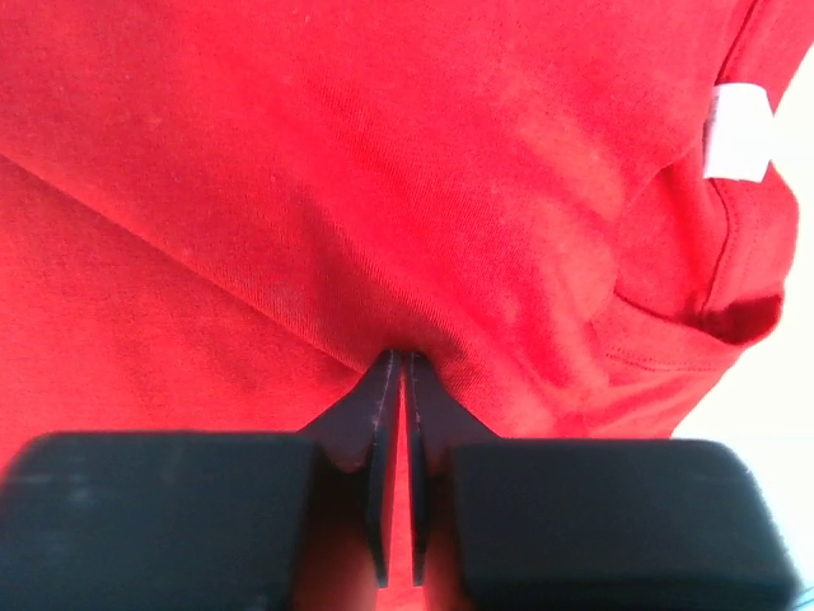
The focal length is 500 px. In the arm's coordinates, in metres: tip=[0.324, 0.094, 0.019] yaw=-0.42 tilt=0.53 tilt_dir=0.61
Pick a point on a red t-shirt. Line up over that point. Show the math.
Red t-shirt: pixel (258, 196)
Where the gripper would land: (399, 365)
Offset right in the picture ≈ -0.036 m
Offset up in the picture ≈ 0.053 m
Picture right, in the arm's axes = (cos(yaw), sin(yaw)) = (cos(-0.42), sin(-0.42)) = (0.913, -0.408)
Picture up, in the arm's axes = (-sin(yaw), cos(yaw)) = (0.408, 0.913)
Move = offset right × picture right + offset up × picture up = -0.036 × (0.913, -0.408) + 0.053 × (0.408, 0.913) = (-0.011, 0.063) m
Goal = tip + move = (0.324, 0.094) + (-0.011, 0.063) = (0.313, 0.157) m
Length of the move = √((-0.011)² + 0.063²) = 0.064 m
Lined up to begin with (within 0.02 m)? 0.064 ≥ 0.02, so no
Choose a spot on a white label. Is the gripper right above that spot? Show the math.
White label: pixel (739, 130)
Where the gripper would land: (399, 365)
Offset right in the picture ≈ 0.097 m
Offset up in the picture ≈ 0.066 m
Picture right, in the arm's axes = (cos(yaw), sin(yaw)) = (cos(-0.42), sin(-0.42)) = (0.913, -0.408)
Picture up, in the arm's axes = (-sin(yaw), cos(yaw)) = (0.408, 0.913)
Move = offset right × picture right + offset up × picture up = 0.097 × (0.913, -0.408) + 0.066 × (0.408, 0.913) = (0.115, 0.021) m
Goal = tip + move = (0.324, 0.094) + (0.115, 0.021) = (0.439, 0.115) m
Length of the move = √(0.115² + 0.021²) = 0.117 m
Lined up (within 0.02 m)? 0.117 ≥ 0.02, so no
